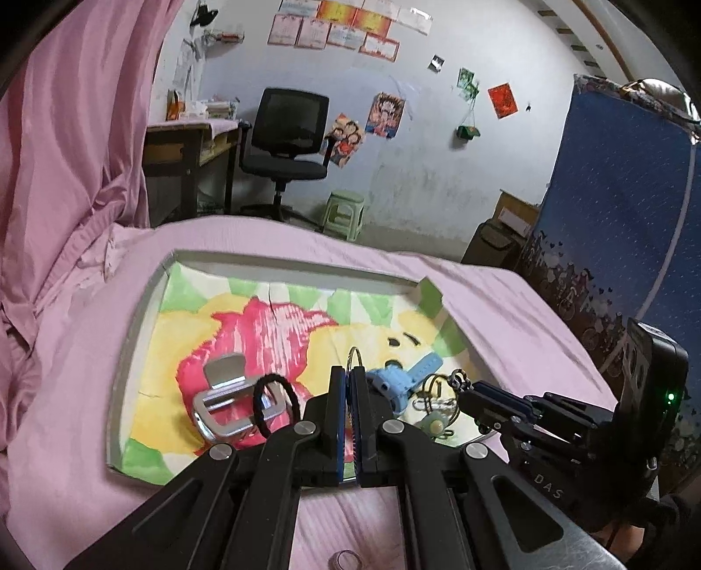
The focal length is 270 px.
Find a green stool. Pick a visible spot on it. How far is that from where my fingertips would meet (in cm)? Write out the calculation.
Where the fingertips would meet: pixel (346, 375), depth ≈ 13.1 cm
Green stool: pixel (344, 206), depth ≈ 178.7 cm
Forward = object depth - fingertip depth = 178.7 - 13.1 = 165.6 cm
Right of the fingertips ≈ -1.4 cm
Down from the fingertips ≈ -71.7 cm
Distance = √(forward² + right² + down²) = √(165.6² + (-1.4)² + (-71.7)²) = 180.5 cm
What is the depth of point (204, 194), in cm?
166.6
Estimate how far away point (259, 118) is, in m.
1.316
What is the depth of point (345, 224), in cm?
184.9
